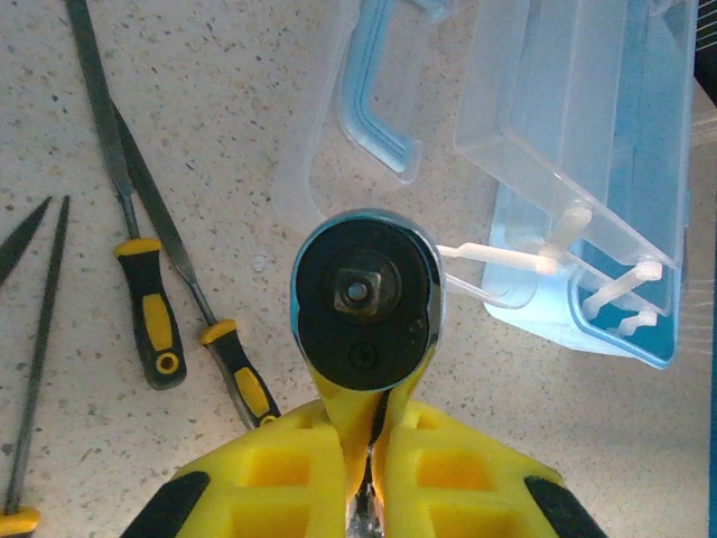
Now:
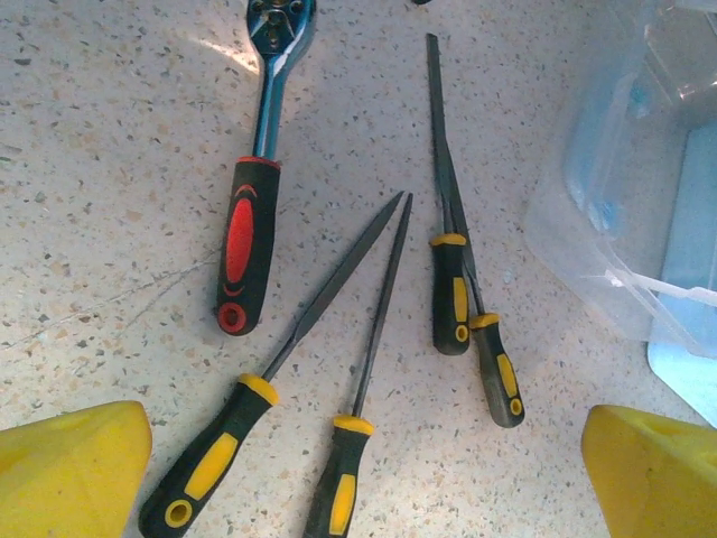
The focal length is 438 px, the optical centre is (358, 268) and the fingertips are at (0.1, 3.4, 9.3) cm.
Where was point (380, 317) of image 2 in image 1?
[36, 373]
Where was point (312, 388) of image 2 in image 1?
out of view
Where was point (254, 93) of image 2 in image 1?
out of view
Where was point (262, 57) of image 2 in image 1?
out of view
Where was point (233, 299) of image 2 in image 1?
out of view
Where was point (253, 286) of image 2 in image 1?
out of view
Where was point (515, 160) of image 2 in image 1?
[253, 111]
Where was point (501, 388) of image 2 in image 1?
[245, 408]
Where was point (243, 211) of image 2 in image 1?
out of view
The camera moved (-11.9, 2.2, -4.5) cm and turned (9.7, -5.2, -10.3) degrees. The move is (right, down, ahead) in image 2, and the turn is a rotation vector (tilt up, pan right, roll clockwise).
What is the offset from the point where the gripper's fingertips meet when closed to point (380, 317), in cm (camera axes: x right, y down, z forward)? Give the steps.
In image 1: (36, 373)
Lens distortion: small
Corrected for the turn = (36, 373) rotated by (-9.7, 5.2, 10.3) degrees = (62, 389)
Parallax in x = 62 - 380 = -318 px
Pixels from centre = 62 - 358 = -296 px
Depth = (focal length * move right - pixels from centre * move ahead) / parallax = (438 * (-11.9) - (-296) * (-4.5)) / (-318) = (-5212.2 - 1332) / (-318) = -6544.2 / (-318) = 20.6 cm
Right of the camera = (x - centre x) * depth / focal length = (380 - 358) * 20.6 / 438 = 1.0 cm
Down from the camera = (y - centre y) * depth / focal length = (317 - 268) * 20.6 / 438 = 2.3 cm
From the fingertips = (right, down, depth) - fingertips = (1.0, 2.3, 20.6) - (0.1, 3.4, 9.3) = (0.9, -1.1, 11.3) cm
Between the fingers? no
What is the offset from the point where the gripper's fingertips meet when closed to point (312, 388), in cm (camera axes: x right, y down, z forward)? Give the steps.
In image 1: out of view, so can't triangulate
Depth by eye: about 18.6 cm
Right of the camera = (x - centre x) * depth / focal length = (312 - 358) * 18.6 / 438 = -2.0 cm
Down from the camera = (y - centre y) * depth / focal length = (388 - 268) * 18.6 / 438 = 5.1 cm
From the fingertips = (right, down, depth) - fingertips = (-2.0, 5.1, 18.6) - (0.1, 3.4, 9.3) = (-2.1, 1.7, 9.3) cm
Between the fingers? no
